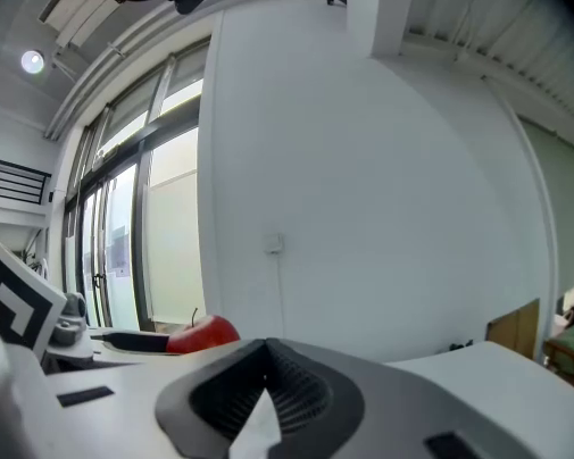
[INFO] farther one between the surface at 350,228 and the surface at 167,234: the surface at 167,234
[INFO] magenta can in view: no
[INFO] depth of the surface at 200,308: 1.015m
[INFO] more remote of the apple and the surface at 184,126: the surface at 184,126
